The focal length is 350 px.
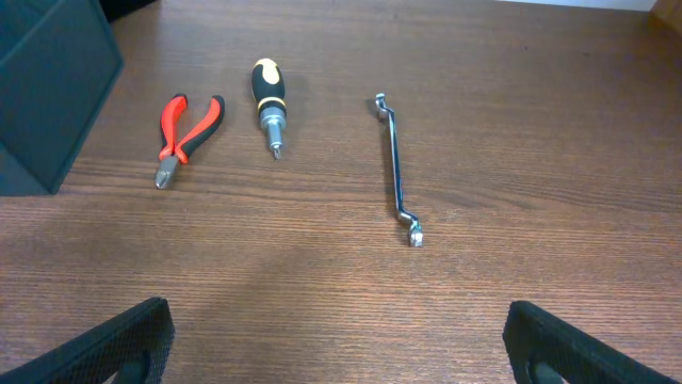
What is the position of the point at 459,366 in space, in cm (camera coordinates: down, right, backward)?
(10.2, 7.1, -20.0)

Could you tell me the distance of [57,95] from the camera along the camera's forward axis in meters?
0.26

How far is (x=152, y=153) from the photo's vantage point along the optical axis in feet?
0.94

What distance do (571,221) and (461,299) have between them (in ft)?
0.41

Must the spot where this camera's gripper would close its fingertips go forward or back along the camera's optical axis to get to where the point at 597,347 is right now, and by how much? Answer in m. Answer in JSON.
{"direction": "back", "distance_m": 0.028}

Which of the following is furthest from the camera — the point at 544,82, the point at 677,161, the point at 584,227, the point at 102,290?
the point at 544,82

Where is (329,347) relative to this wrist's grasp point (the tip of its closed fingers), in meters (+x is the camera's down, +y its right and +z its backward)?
(0.057, -0.005, -0.107)

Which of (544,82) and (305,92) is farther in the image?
(544,82)

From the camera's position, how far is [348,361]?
19.7cm

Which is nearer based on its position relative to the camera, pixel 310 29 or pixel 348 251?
pixel 348 251

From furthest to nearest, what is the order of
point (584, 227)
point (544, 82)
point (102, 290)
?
point (544, 82), point (584, 227), point (102, 290)

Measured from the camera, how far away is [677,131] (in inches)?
14.42

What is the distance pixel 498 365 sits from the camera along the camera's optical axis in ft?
0.66

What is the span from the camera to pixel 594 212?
0.928ft

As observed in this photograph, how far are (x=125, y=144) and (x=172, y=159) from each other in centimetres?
5.5

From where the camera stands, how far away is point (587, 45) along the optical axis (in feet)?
1.57

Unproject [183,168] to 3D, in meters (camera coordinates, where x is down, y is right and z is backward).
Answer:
(-0.018, -0.125, -0.279)

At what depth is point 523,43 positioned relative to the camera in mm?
468

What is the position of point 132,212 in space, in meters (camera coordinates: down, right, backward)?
(0.016, -0.149, -0.249)

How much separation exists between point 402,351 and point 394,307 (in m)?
0.03

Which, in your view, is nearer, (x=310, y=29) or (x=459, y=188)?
(x=459, y=188)

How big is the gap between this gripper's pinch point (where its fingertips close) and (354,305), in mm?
130

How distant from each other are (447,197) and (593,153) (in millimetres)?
172

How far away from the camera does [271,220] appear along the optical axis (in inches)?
10.01

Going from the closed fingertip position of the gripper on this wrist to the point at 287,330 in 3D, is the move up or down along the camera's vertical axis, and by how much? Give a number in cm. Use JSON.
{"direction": "down", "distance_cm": 4.8}

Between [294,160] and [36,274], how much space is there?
0.19 meters

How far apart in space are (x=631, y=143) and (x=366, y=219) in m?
0.30
